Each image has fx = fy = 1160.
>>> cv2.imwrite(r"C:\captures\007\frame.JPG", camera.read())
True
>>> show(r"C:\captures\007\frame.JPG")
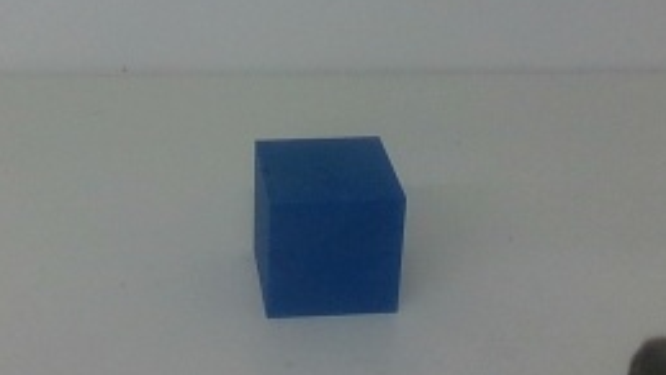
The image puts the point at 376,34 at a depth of 64.3 cm.
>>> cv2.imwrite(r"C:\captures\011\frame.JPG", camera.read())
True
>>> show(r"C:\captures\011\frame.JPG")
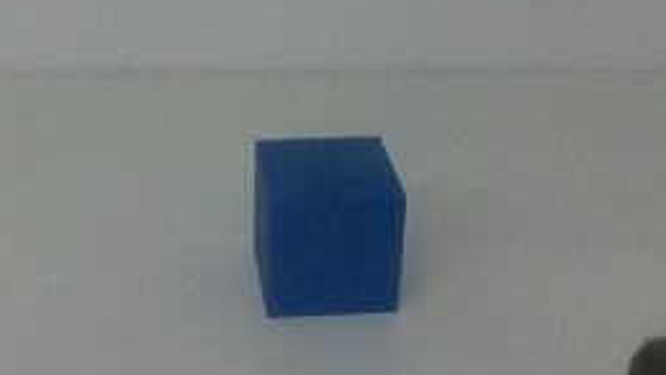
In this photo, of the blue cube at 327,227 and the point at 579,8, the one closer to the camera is the blue cube at 327,227.
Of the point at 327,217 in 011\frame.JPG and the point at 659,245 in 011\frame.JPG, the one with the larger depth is the point at 659,245 in 011\frame.JPG.
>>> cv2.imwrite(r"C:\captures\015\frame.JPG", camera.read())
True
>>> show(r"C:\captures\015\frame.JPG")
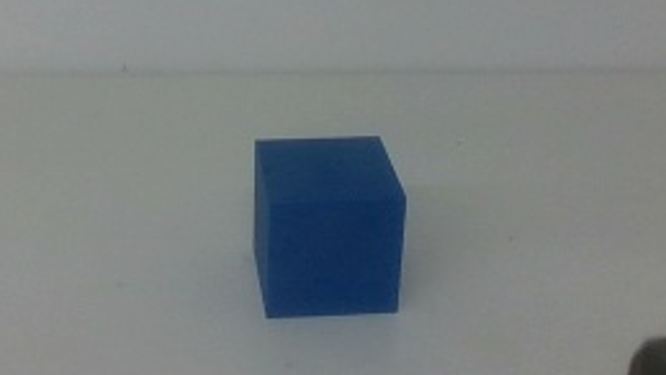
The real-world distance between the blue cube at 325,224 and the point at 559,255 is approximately 11.9 cm.
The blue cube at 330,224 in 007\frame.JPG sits 41.7 cm from the camera.
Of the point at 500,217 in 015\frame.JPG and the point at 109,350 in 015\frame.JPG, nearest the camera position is the point at 109,350 in 015\frame.JPG.
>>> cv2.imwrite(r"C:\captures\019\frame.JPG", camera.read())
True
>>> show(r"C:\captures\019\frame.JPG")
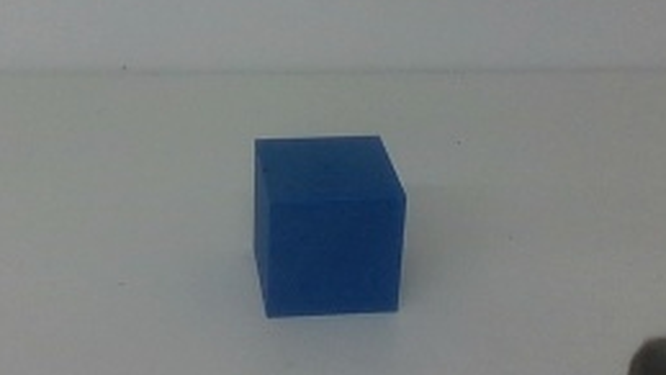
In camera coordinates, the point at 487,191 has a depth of 53.5 cm.
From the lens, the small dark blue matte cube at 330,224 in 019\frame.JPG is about 41.8 cm away.
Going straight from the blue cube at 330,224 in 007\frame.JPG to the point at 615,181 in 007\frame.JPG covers 18.4 cm.
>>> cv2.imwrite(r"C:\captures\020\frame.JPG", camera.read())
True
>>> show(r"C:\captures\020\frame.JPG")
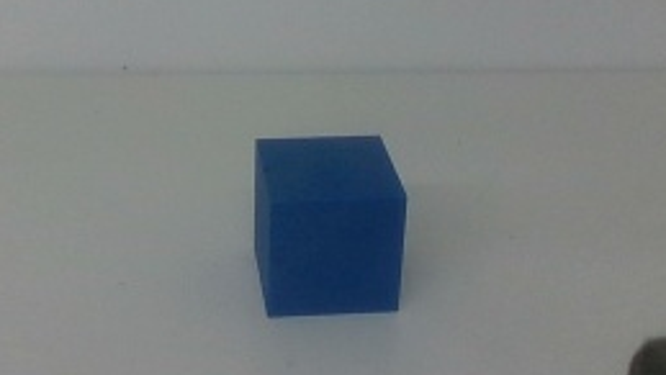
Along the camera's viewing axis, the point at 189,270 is 46.7 cm out.
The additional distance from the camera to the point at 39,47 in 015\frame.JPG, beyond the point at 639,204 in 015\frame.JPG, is 10.6 cm.
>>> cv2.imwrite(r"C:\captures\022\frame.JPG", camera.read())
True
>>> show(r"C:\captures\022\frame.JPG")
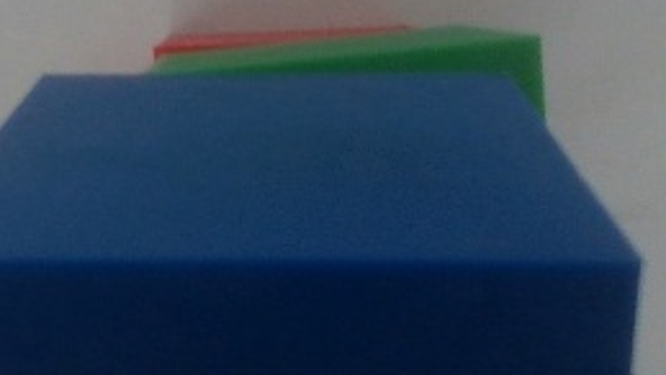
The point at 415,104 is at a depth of 14.1 cm.
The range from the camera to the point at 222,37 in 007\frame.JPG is 63.7 cm.
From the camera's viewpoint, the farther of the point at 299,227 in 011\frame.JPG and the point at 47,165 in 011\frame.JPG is the point at 47,165 in 011\frame.JPG.
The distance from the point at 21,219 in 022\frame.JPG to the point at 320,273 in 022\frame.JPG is 2.7 cm.
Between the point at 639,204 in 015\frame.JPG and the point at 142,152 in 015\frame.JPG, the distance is 23.1 cm.
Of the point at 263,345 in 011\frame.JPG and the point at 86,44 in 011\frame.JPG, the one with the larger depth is the point at 86,44 in 011\frame.JPG.
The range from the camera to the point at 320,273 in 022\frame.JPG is 9.1 cm.
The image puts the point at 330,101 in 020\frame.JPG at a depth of 61.8 cm.
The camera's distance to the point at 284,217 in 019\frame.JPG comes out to 41.3 cm.
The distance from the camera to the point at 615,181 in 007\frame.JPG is 54.6 cm.
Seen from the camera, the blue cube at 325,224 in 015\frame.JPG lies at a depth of 41.7 cm.
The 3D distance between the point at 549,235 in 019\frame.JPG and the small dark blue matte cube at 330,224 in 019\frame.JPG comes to 12.4 cm.
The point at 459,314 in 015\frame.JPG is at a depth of 44.6 cm.
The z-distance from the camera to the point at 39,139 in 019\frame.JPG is 56.8 cm.
